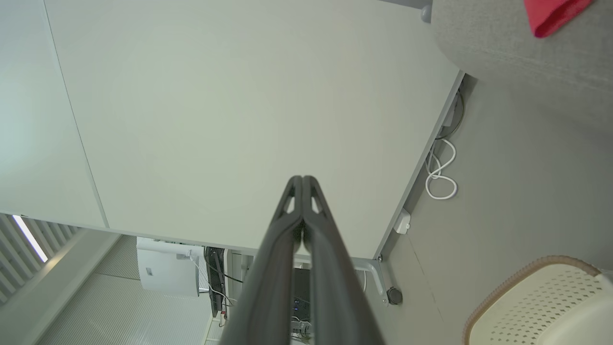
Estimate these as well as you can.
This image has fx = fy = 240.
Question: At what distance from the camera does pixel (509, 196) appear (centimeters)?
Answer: 53.4 cm

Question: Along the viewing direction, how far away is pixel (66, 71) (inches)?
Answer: 25.2 in

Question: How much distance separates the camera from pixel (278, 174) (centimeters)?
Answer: 82.9 cm

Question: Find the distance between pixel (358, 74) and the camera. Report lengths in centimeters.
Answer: 65.6 cm

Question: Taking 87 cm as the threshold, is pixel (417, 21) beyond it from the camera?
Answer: nope

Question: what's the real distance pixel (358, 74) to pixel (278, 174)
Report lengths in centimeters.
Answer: 41.3 cm

